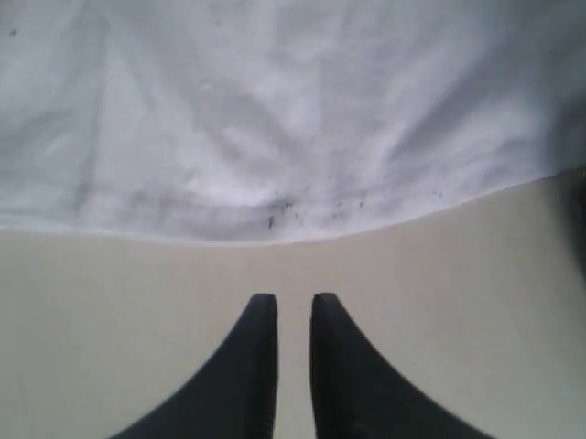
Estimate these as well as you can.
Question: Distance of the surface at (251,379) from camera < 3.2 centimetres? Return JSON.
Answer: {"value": false}

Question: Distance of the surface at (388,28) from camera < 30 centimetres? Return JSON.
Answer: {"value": true}

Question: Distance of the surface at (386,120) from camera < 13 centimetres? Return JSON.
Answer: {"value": false}

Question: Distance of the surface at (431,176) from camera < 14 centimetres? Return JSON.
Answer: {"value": false}

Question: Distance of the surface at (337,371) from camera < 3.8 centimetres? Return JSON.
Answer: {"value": false}

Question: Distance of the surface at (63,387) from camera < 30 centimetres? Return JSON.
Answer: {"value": true}

